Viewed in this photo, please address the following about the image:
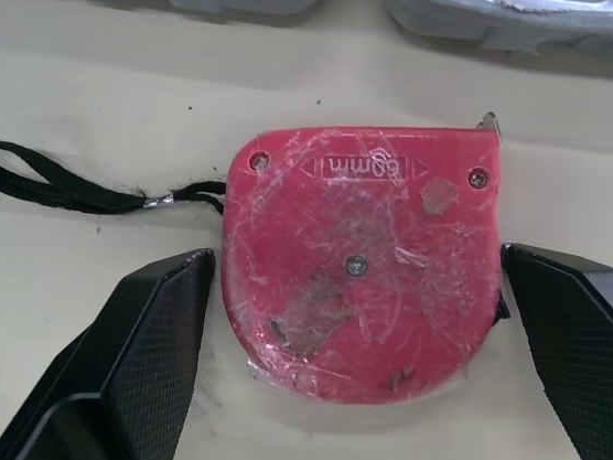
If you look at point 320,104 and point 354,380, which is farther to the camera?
point 320,104

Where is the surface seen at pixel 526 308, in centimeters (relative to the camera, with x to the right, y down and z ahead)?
(4.5, 1.6, 8.9)

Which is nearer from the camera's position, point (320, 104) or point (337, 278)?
point (337, 278)

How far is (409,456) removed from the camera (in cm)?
9.7

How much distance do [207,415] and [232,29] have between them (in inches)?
3.75

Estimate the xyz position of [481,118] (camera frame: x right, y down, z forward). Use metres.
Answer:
(0.044, -0.028, 0.108)

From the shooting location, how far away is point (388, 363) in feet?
0.280

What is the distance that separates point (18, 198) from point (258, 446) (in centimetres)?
8.2

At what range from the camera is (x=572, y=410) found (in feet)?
0.246

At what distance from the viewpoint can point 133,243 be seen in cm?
10.7

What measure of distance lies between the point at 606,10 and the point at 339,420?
105 millimetres

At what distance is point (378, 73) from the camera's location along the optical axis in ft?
0.365

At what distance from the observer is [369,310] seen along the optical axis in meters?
0.085

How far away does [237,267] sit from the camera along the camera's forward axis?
0.089m

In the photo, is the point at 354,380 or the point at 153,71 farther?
the point at 153,71

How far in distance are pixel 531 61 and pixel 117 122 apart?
10.6 centimetres

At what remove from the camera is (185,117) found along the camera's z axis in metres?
0.110

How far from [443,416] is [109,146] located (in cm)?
10.2

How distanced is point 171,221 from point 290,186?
3.4 cm

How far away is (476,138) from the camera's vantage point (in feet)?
0.297

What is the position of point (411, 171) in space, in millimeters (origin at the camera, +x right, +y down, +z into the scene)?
(22, -12, 91)
